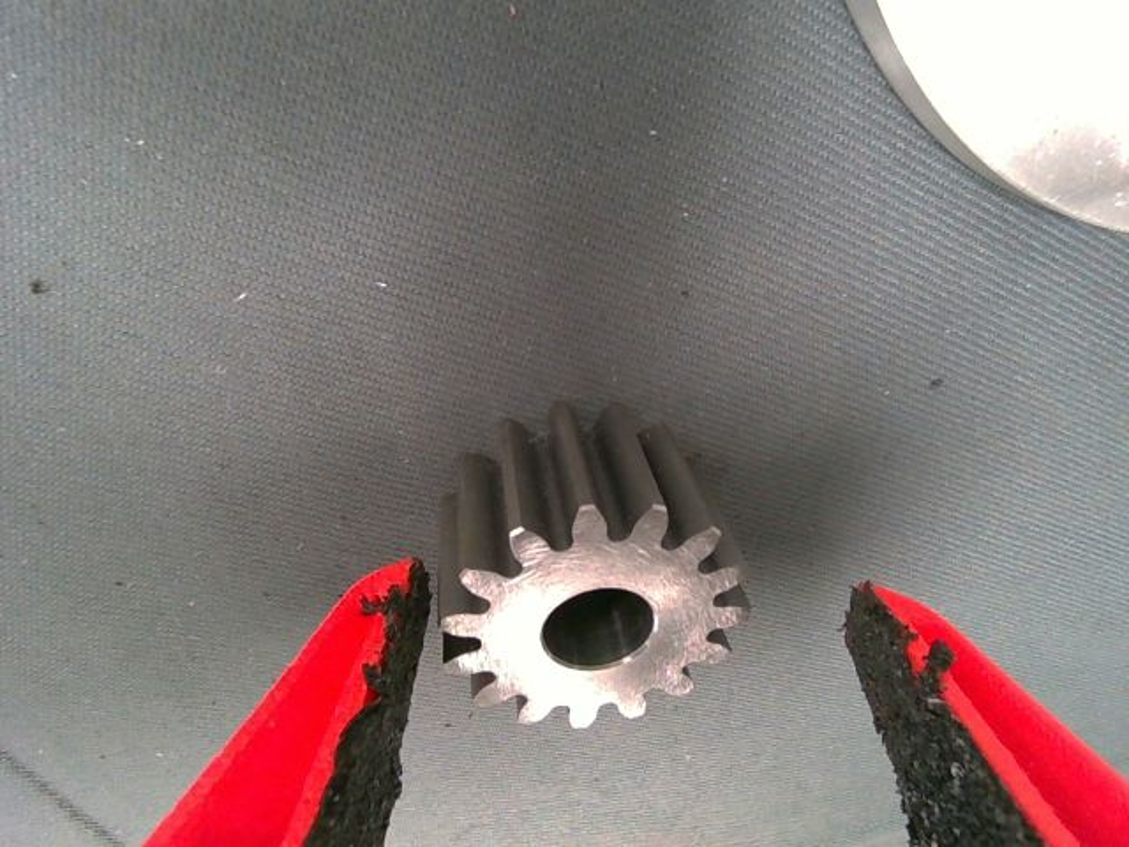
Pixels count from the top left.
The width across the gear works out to 1.5 inches.
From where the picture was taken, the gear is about 3.2 inches away.
